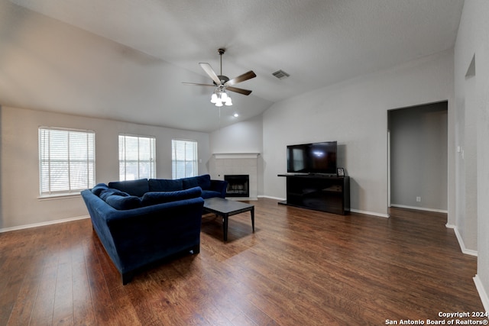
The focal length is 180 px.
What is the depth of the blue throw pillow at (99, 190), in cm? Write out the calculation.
Opposite edges: (93, 194), (105, 184)
Physical size ~ 25.3 cm
Apparent size = sqrt((105 - 93)**2 + (194 - 184)**2) = 16 px
Depth = focal length * physical size / apparent size = 180 * 25.3 / 16 = 284.6 cm
